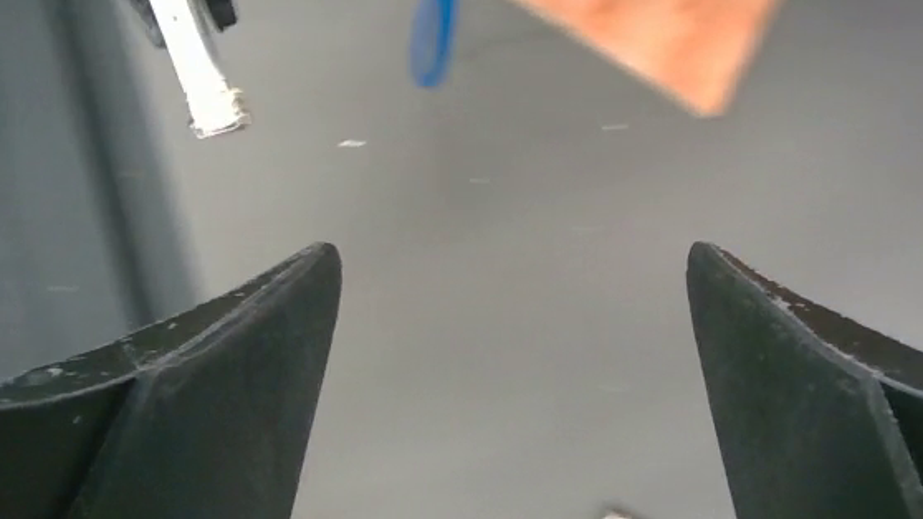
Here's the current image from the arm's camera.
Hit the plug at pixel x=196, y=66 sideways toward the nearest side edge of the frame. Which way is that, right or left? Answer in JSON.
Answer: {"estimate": "left"}
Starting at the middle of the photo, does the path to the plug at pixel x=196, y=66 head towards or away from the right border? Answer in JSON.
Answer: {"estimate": "away from"}
